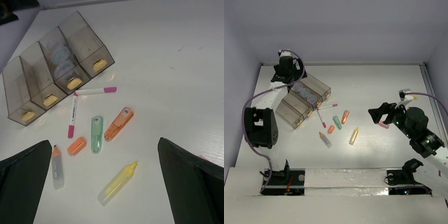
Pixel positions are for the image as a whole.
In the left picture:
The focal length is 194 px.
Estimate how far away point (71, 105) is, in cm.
51.6
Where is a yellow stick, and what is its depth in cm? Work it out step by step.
Pixel: (117, 183)
Edge pixels: (99, 202), (137, 162)
Span in the image = sqrt((137 - 99)^2 + (202 - 162)^2) = 55 px
True span: about 10.5 cm
Depth = focal length * true span / span in the image = 194 * 10.5 / 55 = 37.0 cm
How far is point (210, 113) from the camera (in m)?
0.362
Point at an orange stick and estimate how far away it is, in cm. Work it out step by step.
Pixel: (119, 124)
Edge pixels: (105, 139), (131, 108)
Span in the image = sqrt((131 - 105)^2 + (139 - 108)^2) = 40 px
True span: about 8.7 cm
Depth = focal length * true span / span in the image = 194 * 8.7 / 40 = 42.2 cm
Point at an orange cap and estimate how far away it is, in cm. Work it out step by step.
Pixel: (77, 145)
Edge pixels: (68, 153), (85, 139)
Span in the image = sqrt((85 - 68)^2 + (153 - 139)^2) = 22 px
True span: about 5.0 cm
Depth = focal length * true span / span in the image = 194 * 5.0 / 22 = 44.1 cm
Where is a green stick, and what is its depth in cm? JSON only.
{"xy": [96, 134], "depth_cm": 43.4}
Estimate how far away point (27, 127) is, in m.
0.550
